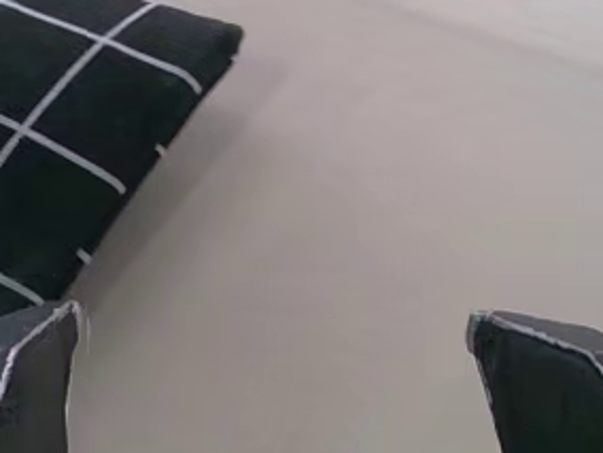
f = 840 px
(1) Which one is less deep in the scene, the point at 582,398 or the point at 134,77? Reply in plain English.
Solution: Of the point at 582,398 and the point at 134,77, nearest the camera position is the point at 582,398.
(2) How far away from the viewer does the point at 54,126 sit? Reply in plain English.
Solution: The point at 54,126 appears at a camera distance of 226 mm.
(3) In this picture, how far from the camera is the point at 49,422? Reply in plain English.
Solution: The point at 49,422 lies at roughly 78 mm from the camera.
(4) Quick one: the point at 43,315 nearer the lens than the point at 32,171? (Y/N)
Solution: Y.
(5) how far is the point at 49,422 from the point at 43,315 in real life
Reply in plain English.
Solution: The vector from the point at 43,315 to the point at 49,422 has a length of 13 mm.
